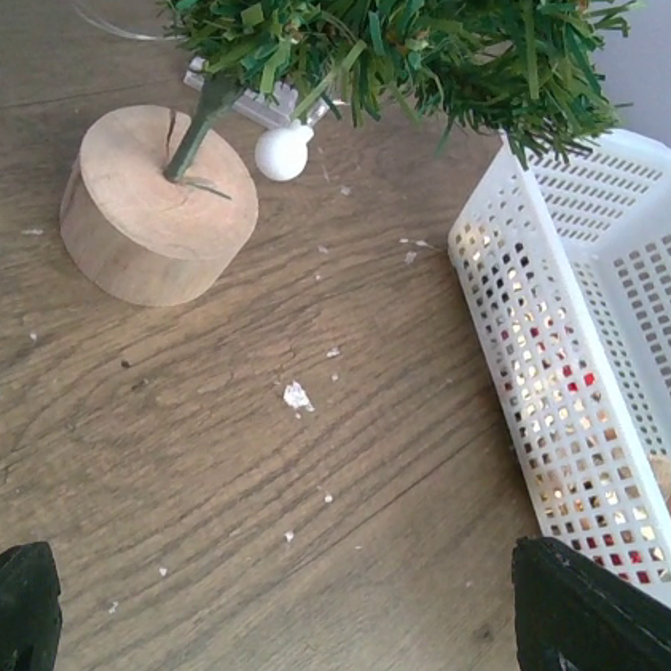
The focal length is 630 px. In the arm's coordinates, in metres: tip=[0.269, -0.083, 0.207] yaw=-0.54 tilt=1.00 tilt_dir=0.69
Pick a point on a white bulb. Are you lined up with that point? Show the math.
White bulb: at (282, 153)
Where the gripper would land, going straight down: (62, 642)
Offset right in the image ≈ 0.016 m
Offset up in the image ≈ 0.123 m
Image right, in the arm's axes = (cos(yaw), sin(yaw)) = (cos(-0.54), sin(-0.54)) = (0.858, -0.514)
Image up, in the arm's axes = (-sin(yaw), cos(yaw)) = (0.514, 0.858)
Move = offset right × image right + offset up × image up = 0.016 × (0.858, -0.514) + 0.123 × (0.514, 0.858) = (0.077, 0.097) m
New position = tip + move = (0.269, -0.083) + (0.077, 0.097) = (0.346, 0.014) m
Length of the move = √(0.077² + 0.097²) = 0.124 m
Lined up (within 0.02 m)? 0.124 ≥ 0.02, so no
